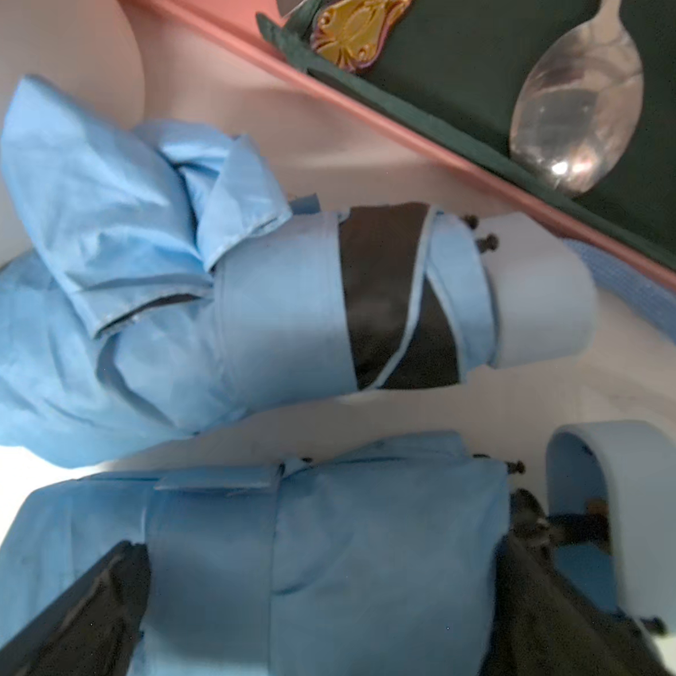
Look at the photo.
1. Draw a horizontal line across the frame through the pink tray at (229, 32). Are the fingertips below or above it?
below
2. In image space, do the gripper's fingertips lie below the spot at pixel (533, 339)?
yes
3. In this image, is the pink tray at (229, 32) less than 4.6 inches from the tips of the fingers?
no
